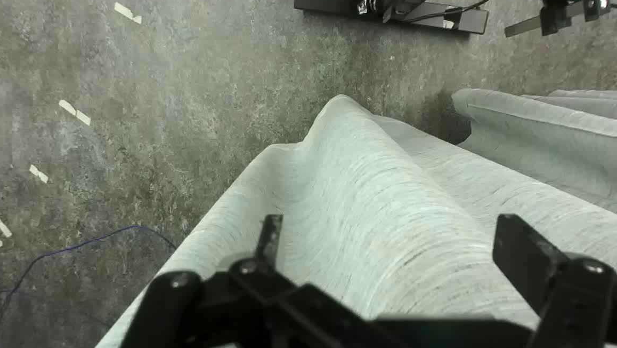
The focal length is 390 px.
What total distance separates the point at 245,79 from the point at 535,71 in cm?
112.0

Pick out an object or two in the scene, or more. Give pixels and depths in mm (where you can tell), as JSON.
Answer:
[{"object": "floor", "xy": [183, 91], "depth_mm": 1543}, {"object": "cable", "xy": [75, 246]}, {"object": "curtain", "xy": [396, 198]}]

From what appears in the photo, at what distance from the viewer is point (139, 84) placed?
1541 mm

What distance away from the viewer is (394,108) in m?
1.542

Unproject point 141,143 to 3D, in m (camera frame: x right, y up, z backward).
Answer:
(-0.673, 0.122, -1.588)

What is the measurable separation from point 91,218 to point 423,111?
144.0 centimetres

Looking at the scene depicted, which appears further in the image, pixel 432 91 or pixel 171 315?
pixel 432 91

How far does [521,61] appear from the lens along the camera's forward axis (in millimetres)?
1496

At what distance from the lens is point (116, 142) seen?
1589 millimetres

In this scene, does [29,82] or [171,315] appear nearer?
[171,315]

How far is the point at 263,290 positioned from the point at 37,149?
6.090ft

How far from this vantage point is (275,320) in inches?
3.70

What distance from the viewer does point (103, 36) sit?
1.507 metres

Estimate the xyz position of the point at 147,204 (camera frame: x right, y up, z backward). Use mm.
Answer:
(-670, -126, -1635)

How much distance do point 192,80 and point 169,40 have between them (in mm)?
169

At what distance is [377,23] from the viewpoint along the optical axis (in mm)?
1475

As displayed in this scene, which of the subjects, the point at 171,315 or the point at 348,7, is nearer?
the point at 171,315

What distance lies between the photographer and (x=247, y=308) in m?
0.111
